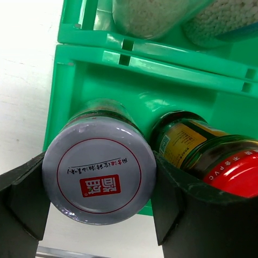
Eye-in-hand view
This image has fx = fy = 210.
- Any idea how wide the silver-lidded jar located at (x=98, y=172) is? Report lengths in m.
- 0.059 m
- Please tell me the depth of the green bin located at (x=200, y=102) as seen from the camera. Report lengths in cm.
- 22.3 cm
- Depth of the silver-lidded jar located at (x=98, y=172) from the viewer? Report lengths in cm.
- 10.6 cm
